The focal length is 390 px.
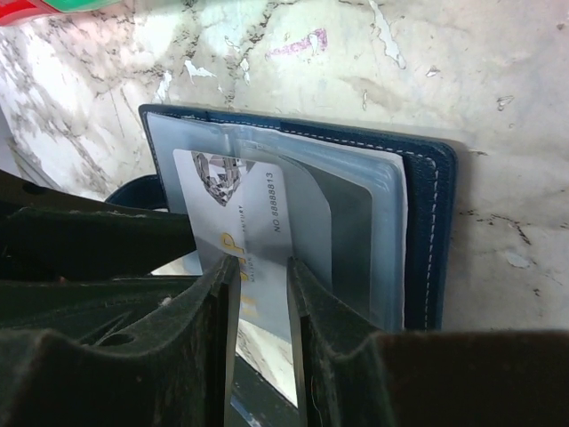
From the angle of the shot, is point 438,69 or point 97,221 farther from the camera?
point 97,221

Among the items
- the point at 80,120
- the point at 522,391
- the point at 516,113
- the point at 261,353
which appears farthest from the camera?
the point at 80,120

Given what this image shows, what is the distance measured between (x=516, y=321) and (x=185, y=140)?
13.2 centimetres

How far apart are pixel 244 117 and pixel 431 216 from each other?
0.076 meters

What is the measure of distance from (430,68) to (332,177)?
0.039 meters

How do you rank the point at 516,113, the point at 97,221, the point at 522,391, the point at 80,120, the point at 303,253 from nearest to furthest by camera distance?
the point at 522,391 → the point at 516,113 → the point at 303,253 → the point at 97,221 → the point at 80,120

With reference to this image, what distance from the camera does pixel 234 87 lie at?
0.467ft

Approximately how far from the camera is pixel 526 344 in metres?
0.033

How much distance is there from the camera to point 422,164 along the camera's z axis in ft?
0.303

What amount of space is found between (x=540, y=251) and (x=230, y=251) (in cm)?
11.5

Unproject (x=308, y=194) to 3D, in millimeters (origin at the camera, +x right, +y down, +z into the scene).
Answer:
(8, -6, 124)

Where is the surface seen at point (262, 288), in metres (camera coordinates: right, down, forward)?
(-0.010, 0.033, 0.167)

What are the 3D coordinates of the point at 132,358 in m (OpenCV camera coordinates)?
(-0.017, 0.017, 0.043)

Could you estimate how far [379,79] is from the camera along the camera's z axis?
0.327ft

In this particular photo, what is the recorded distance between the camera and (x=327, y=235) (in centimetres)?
12.6

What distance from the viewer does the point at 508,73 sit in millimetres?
79

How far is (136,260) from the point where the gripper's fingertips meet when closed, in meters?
0.071

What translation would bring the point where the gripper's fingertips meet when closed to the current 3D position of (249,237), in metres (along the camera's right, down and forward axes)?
(-0.006, -0.010, 0.007)

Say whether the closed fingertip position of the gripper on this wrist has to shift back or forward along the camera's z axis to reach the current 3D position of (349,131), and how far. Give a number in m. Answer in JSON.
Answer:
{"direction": "back", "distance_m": 0.041}

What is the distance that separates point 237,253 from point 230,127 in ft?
0.180

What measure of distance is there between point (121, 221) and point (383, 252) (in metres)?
0.114

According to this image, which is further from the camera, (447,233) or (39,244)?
(39,244)

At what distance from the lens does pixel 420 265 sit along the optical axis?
104 millimetres

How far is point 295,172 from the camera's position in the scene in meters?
0.125

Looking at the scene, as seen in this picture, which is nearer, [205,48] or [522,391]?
[522,391]

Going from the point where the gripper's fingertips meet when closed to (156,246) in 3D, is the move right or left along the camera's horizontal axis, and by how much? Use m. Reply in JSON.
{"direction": "left", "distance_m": 0.052}

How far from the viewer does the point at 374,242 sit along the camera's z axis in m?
0.111
